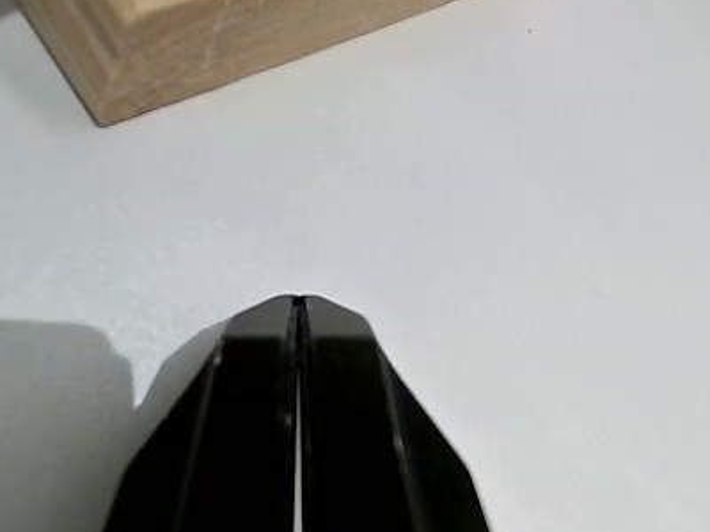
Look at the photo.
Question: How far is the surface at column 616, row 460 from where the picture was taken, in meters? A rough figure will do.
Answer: 0.13 meters from the camera.

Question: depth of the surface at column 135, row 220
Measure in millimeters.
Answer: About 93 millimeters from the camera.

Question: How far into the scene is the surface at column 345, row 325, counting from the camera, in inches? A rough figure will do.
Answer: I'd estimate 4 inches.

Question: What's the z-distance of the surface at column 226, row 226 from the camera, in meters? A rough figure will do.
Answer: That's 0.10 meters.

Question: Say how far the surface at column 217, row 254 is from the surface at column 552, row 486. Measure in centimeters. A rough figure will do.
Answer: About 8 centimeters apart.

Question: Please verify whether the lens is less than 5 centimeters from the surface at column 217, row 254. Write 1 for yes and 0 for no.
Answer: 0

